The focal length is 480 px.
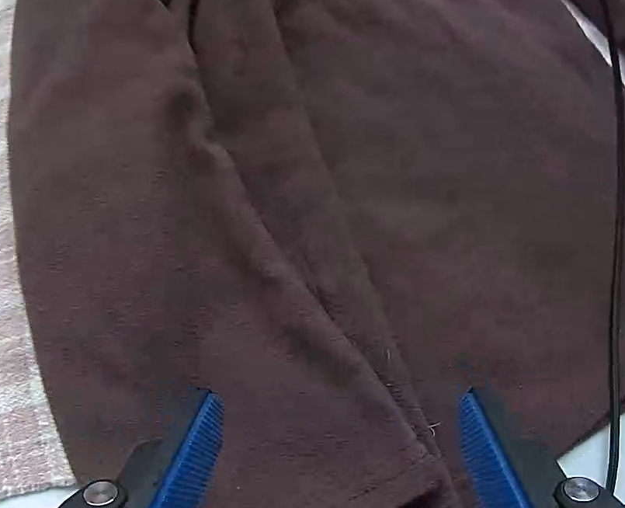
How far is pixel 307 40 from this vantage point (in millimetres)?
202

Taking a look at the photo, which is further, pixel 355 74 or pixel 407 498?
pixel 355 74

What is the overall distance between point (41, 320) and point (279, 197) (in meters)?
0.09

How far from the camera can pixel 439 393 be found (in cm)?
15.2

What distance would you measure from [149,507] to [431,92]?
0.619 feet

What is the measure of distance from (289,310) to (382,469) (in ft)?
0.18

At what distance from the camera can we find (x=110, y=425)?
0.14 meters

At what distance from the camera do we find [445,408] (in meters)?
0.15

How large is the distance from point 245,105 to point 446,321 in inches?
4.36

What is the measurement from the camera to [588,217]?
7.18 inches

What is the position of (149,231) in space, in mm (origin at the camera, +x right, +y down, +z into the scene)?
(-55, -8, 154)

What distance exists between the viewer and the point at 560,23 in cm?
23.3

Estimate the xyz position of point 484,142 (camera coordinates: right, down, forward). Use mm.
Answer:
(72, -48, 190)

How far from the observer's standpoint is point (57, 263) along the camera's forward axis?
0.15 m

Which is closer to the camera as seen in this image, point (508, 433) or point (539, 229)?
point (508, 433)

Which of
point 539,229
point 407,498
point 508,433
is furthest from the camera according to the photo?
point 539,229

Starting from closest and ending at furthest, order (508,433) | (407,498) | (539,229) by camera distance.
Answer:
1. (508,433)
2. (407,498)
3. (539,229)

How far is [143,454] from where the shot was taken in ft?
0.28

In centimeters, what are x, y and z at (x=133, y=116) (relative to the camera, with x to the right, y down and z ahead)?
(-6.9, -5.2, 16.9)

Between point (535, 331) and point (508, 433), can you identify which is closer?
point (508, 433)

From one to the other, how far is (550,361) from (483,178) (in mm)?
77

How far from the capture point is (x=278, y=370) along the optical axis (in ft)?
0.47

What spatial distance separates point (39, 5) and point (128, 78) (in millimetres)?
100
